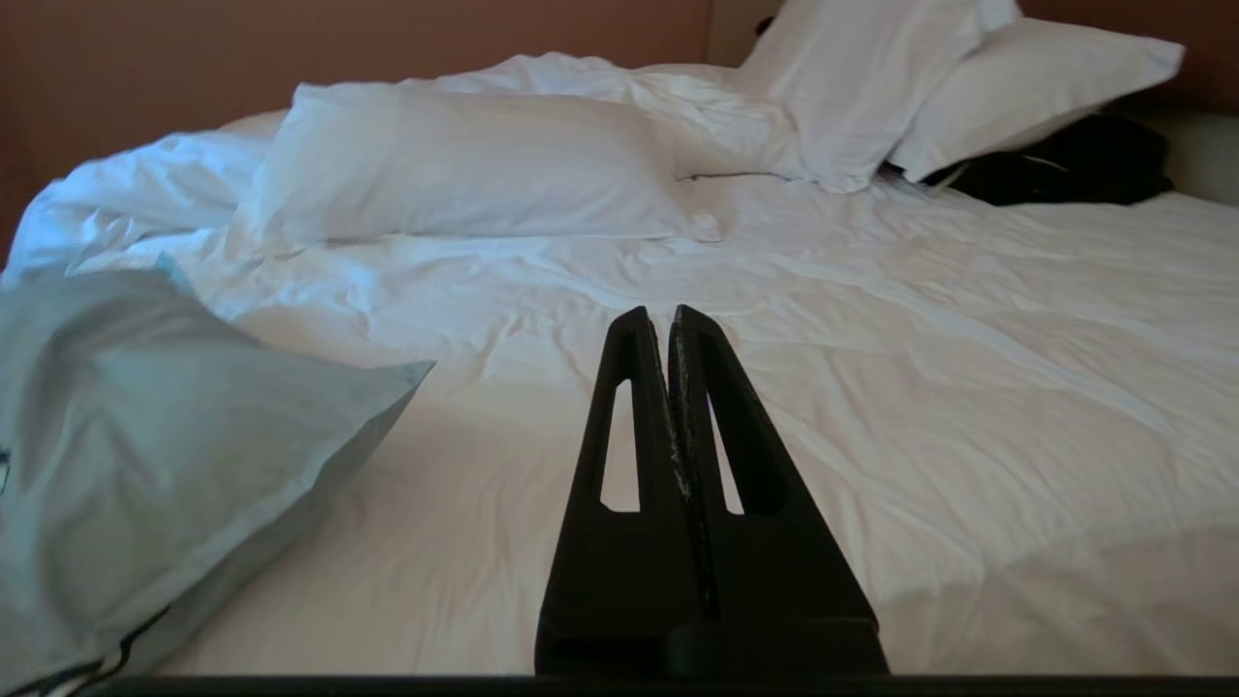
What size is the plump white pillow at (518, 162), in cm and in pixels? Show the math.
Actual size ~ 73.0 cm
Edges: (258, 171), (669, 157)
Size in pixels = sqrt((669 - 258)**2 + (171 - 157)**2) = 411 px
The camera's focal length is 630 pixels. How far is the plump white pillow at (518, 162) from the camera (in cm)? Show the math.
Depth = focal length * actual size / size in pixels = 630 * 73.0 / 411 = 111.9 cm
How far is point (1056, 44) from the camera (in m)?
1.112
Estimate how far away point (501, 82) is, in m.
1.586
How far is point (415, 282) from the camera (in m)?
0.924
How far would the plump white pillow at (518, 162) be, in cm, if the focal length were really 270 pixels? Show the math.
Depth = focal length * actual size / size in pixels = 270 * 73.0 / 411 = 48.0 cm
